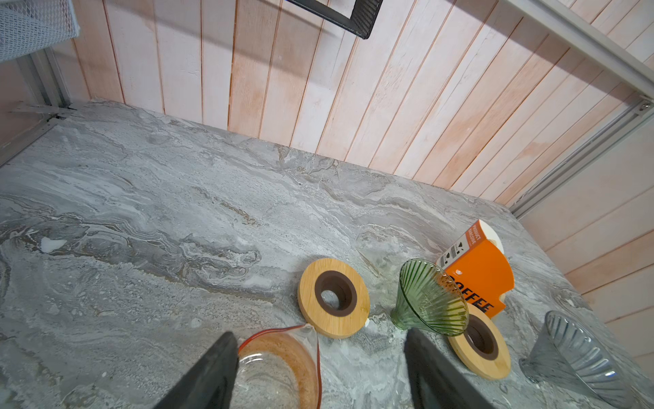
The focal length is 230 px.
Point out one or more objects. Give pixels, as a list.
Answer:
- ribbed green glass dripper (431, 297)
- grey glass dripper (573, 354)
- orange-tinted glass jug (280, 364)

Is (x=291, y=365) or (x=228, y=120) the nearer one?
(x=291, y=365)

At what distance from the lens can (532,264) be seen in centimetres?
57.9

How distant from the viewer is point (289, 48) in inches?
16.43

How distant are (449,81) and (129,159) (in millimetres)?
618

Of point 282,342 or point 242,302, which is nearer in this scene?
point 282,342

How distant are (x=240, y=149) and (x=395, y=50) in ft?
1.157

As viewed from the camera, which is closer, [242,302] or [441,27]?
[242,302]

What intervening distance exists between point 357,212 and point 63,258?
423 mm

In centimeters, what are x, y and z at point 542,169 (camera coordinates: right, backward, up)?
(66.2, -68.0, 11.3)

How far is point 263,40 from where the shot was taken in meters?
0.405

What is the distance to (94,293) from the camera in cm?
23.9

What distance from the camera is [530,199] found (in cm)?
72.4

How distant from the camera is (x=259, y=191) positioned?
0.415 meters

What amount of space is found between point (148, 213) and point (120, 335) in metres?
0.150

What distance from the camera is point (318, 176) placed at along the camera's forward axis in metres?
0.506

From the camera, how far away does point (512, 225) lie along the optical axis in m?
0.681

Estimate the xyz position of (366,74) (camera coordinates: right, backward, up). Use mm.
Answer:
(92, -460, 255)
